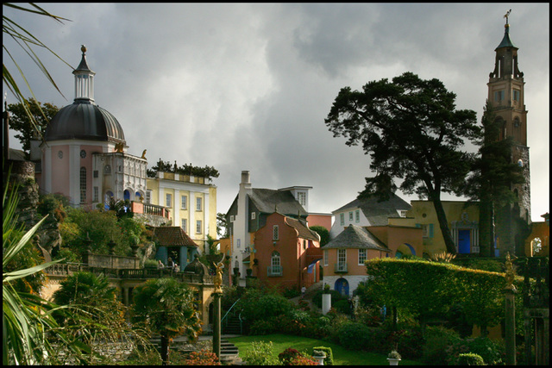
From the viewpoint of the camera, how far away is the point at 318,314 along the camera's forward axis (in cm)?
4247

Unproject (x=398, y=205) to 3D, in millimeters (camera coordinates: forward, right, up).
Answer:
(65938, 11273, -1978)

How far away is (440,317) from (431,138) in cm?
1371

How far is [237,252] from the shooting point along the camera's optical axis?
60.8 metres

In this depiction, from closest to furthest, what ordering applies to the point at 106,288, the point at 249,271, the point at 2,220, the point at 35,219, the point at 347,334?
1. the point at 2,220
2. the point at 106,288
3. the point at 347,334
4. the point at 35,219
5. the point at 249,271

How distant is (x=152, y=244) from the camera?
1978 inches

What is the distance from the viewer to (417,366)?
25.9 meters

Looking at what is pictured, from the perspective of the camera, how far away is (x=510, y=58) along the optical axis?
55.0 meters

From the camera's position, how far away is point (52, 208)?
161ft

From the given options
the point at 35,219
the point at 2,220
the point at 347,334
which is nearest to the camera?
the point at 2,220

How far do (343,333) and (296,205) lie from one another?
2780cm

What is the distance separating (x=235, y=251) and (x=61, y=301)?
33.3 metres

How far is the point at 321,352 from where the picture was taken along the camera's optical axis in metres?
31.3

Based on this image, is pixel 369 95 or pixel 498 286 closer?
pixel 498 286

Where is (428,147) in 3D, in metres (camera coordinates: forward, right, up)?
(47.84, 10.13, 2.41)

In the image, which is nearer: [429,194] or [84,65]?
[429,194]

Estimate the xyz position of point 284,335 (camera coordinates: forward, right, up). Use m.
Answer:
(40.06, 0.46, -8.46)

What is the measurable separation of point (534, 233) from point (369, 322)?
18864mm

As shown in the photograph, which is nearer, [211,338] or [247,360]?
[247,360]

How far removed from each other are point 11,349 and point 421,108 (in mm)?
39885

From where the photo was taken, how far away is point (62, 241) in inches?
1731

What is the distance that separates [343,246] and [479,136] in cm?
1219

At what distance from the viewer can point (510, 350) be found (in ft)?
77.2
